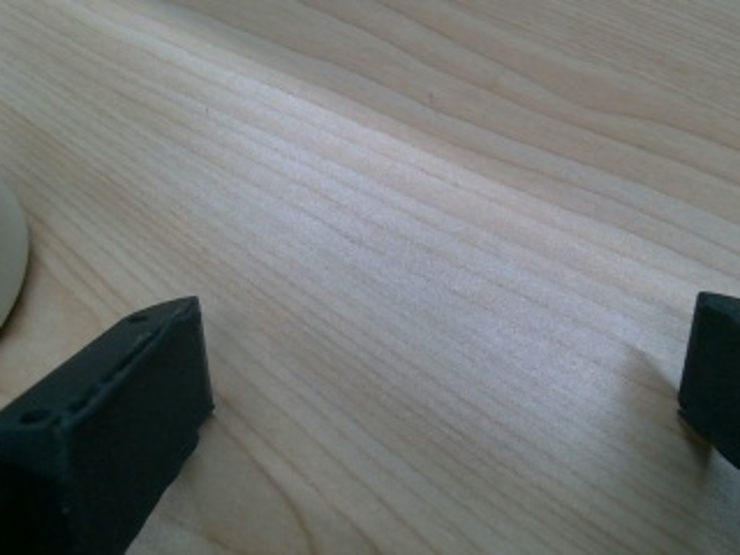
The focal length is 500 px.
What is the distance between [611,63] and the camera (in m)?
0.14

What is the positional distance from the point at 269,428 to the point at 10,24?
14.9 cm

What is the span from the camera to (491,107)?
0.13 metres

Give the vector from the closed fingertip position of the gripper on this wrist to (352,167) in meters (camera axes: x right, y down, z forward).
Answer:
(-0.020, -0.034, 0.013)

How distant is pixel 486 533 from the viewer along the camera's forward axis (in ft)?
0.28

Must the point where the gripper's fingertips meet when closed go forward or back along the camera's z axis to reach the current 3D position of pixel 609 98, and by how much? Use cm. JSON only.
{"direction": "forward", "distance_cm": 2.1}

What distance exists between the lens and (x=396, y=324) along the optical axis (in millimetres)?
105

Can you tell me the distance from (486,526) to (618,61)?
128 mm

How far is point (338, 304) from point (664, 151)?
0.299 feet

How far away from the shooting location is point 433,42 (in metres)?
0.14

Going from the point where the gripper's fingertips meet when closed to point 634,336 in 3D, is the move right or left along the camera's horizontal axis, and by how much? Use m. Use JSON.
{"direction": "right", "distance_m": 0.039}

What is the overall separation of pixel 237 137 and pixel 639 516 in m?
0.12

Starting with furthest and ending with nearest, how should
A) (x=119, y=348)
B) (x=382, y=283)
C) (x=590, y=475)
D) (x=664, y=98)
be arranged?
(x=664, y=98) > (x=382, y=283) > (x=590, y=475) > (x=119, y=348)

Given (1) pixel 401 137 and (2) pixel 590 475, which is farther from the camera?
(1) pixel 401 137

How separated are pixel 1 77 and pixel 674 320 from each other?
0.18 metres

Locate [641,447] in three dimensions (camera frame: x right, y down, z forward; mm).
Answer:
(51, 32, 91)

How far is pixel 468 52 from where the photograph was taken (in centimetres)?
14.3

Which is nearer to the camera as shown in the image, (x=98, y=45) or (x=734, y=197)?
(x=734, y=197)

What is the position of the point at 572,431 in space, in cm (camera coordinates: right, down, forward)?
(3.9, 2.9, 9.3)

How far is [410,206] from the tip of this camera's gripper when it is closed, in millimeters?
25

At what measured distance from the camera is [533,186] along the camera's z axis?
0.12 m

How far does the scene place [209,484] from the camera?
0.303 feet

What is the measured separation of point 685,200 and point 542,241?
38 millimetres

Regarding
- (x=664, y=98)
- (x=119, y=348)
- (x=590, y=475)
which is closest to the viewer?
(x=119, y=348)

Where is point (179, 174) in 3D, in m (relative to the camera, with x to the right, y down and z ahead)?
(-0.047, -0.025, 0.126)

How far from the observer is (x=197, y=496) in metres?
0.09

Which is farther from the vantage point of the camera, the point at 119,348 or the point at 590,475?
the point at 590,475
